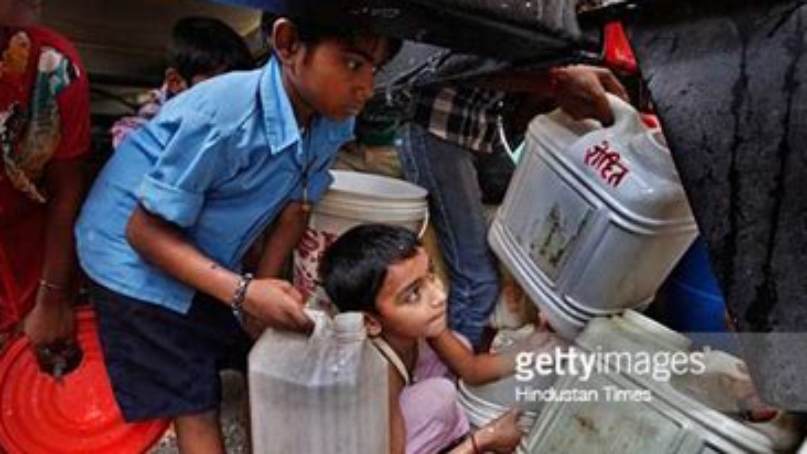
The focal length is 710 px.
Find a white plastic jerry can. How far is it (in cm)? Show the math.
Location: (592, 217)
Edges: (565, 336), (620, 100)
Span in the image = sqrt((620 - 565)^2 + (336 - 100)^2) = 242 px
Physical span ≈ 42.8 cm
Depth = focal length * physical span / span in the image = 710 * 42.8 / 242 = 125.6 cm
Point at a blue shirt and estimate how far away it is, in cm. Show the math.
Location: (206, 179)
Edges: (82, 267), (351, 122)
Span in the image = sqrt((351 - 82)^2 + (267 - 122)^2) = 306 px
Physical span ≈ 45.6 cm
Depth = focal length * physical span / span in the image = 710 * 45.6 / 306 = 105.8 cm
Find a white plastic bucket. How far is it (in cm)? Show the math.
Location: (353, 212)
Edges: (294, 263), (406, 181)
Span in the image = sqrt((406 - 294)^2 + (263 - 181)^2) = 139 px
Physical span ≈ 27.5 cm
Depth = focal length * physical span / span in the image = 710 * 27.5 / 139 = 140.5 cm
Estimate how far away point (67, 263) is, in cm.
112.7
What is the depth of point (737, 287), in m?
0.75
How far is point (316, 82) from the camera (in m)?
1.00
